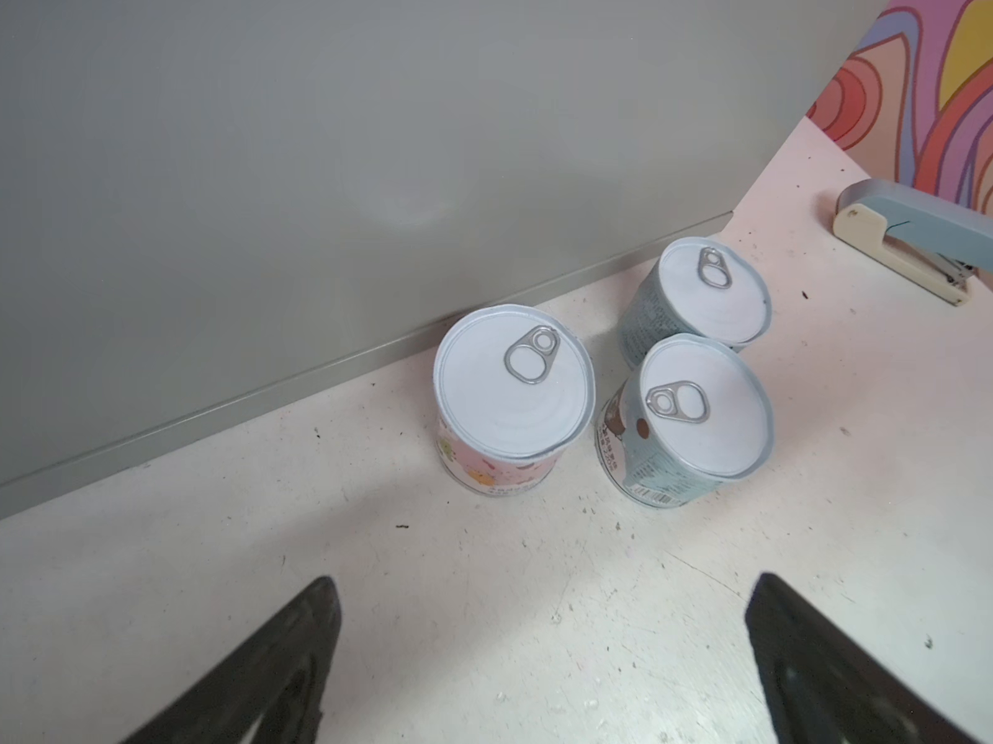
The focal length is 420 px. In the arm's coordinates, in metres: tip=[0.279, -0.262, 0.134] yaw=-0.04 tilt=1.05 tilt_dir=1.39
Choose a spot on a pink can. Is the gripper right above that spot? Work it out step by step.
Pink can: pixel (514, 386)
Spot straight below the gripper: (474, 628)
Offset right in the image ~ 0.004 m
Offset up in the image ~ 0.086 m
Image right, in the arm's axes = (cos(yaw), sin(yaw)) = (cos(-0.04), sin(-0.04)) = (0.999, -0.040)
Image up, in the arm's axes = (-sin(yaw), cos(yaw)) = (0.040, 0.999)
Move = offset right * image right + offset up * image up = 0.004 * (0.999, -0.040) + 0.086 * (0.040, 0.999) = (0.007, 0.086) m
Target = tip + move = (0.279, -0.262) + (0.007, 0.086) = (0.286, -0.176) m
Distance to move = sqrt(0.007**2 + 0.086**2) = 0.086 m
Lined up (within 0.02 m)? 0.086 >= 0.02, so no
